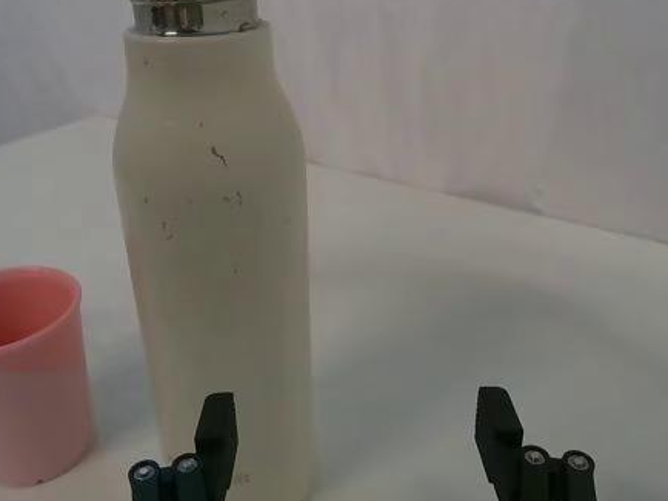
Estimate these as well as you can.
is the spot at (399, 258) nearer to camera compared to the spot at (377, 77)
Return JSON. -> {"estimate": true}
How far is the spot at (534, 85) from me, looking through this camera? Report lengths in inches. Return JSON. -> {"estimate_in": 18.4}
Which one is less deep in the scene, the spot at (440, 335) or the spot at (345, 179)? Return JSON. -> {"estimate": "spot at (440, 335)"}
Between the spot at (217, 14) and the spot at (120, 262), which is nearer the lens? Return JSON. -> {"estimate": "spot at (217, 14)"}
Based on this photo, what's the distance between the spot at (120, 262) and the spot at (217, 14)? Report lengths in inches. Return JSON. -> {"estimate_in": 12.9}
